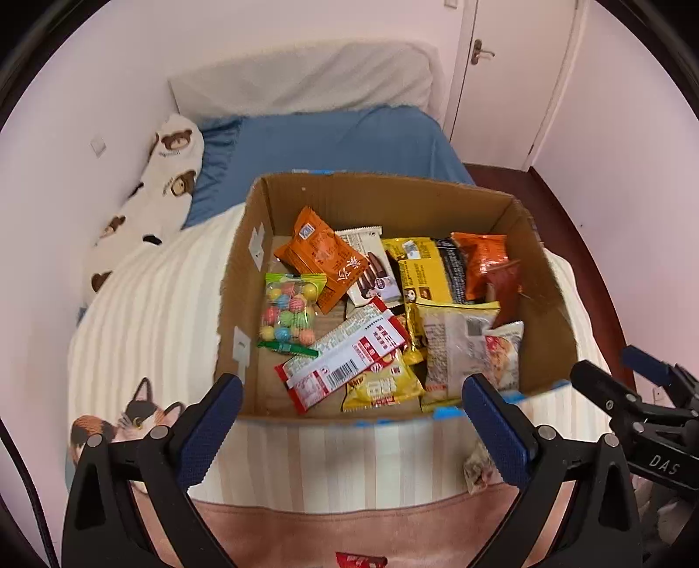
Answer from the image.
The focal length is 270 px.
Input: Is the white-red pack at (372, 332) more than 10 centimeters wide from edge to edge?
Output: no
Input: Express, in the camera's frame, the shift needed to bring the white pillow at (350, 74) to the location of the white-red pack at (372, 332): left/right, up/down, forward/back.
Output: right 2.4 centimeters, then down 115.8 centimeters, then back 77.8 centimeters
